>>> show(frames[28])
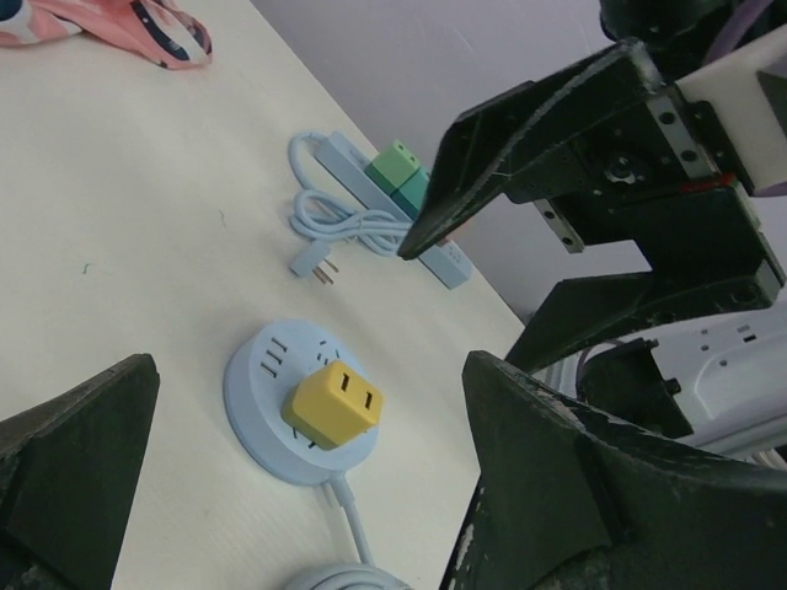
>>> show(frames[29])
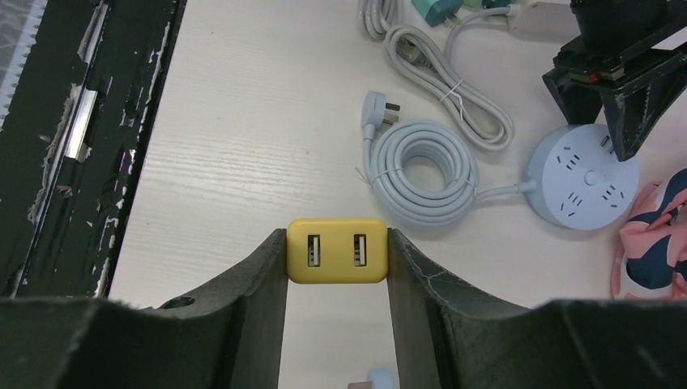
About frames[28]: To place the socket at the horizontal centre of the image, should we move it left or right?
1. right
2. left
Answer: 1
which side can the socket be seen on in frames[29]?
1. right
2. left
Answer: 1
